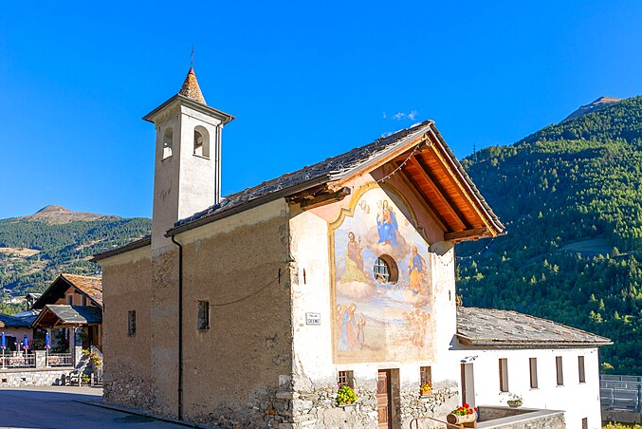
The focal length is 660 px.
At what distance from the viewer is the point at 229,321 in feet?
53.6

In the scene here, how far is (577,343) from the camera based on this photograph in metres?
27.8

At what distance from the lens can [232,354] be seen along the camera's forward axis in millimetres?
16141

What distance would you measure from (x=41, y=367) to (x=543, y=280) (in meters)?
52.2

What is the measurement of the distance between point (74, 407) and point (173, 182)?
8484mm

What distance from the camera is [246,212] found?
1589 centimetres

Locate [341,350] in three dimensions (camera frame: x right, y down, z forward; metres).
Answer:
(0.47, 3.18, 15.62)

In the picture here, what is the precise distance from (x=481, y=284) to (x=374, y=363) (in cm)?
6062

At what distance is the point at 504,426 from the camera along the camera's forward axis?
1705 cm

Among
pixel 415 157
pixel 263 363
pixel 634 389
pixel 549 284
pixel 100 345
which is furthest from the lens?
pixel 549 284

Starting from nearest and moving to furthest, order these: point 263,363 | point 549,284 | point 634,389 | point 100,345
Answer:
point 263,363 < point 634,389 < point 100,345 < point 549,284

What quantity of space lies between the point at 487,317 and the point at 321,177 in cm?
1465

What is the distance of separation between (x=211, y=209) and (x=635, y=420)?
2193 cm

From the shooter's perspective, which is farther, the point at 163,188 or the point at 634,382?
the point at 634,382

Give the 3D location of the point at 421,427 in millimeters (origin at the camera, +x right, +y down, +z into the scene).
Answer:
(2617, 5610, 17904)

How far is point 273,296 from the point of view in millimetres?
14940

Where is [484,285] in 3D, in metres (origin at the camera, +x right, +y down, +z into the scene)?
(17.71, 7.69, 74.28)

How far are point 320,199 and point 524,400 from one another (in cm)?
1434

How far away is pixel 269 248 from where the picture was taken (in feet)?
50.0

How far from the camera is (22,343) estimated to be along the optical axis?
133 feet

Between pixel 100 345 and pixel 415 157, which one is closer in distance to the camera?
pixel 415 157

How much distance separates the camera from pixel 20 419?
18000mm
